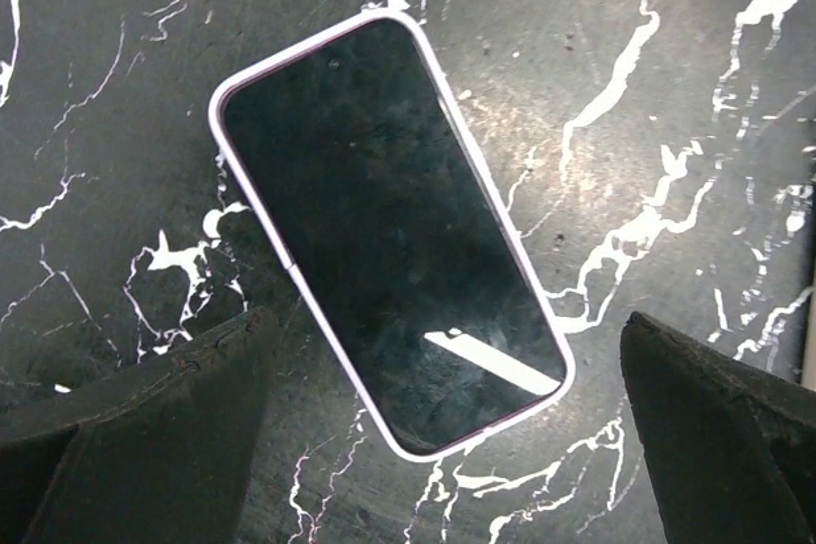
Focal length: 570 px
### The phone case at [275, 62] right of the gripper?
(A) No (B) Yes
A

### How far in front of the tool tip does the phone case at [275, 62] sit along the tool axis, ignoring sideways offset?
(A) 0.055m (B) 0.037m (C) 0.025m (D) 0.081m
D

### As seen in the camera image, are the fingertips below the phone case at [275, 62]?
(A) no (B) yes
B

